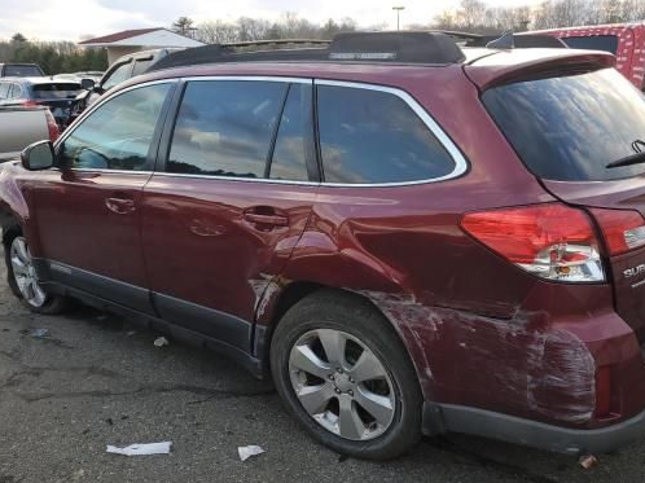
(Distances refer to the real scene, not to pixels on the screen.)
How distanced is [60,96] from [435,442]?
49.2 feet

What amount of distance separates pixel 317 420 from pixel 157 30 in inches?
2212

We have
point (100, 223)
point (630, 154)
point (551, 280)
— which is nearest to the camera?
point (551, 280)

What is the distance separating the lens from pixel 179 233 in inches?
136

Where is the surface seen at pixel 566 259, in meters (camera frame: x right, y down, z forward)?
(0.81, 0.06, 2.22)

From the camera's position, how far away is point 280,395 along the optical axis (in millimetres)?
3270

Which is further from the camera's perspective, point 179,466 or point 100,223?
point 100,223

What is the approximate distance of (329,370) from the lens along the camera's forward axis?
297cm

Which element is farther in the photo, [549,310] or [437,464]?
[437,464]

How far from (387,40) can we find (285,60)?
0.56 meters

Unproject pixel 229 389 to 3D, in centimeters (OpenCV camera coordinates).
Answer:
(-52, 83, 376)

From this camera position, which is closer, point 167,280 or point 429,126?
point 429,126

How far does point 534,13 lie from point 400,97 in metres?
82.5

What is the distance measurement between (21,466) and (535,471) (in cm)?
231

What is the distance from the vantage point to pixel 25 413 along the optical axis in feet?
11.6

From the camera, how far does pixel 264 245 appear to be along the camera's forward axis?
9.96 ft

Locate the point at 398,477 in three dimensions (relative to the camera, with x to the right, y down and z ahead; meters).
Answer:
(0.33, 1.02, 2.86)

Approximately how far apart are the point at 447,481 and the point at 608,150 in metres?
1.51

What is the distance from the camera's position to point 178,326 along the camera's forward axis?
3711mm

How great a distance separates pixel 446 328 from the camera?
2.48m

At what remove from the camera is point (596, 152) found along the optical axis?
255cm

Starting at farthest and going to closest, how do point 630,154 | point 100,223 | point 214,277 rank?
1. point 100,223
2. point 214,277
3. point 630,154

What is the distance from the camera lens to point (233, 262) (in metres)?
3.20
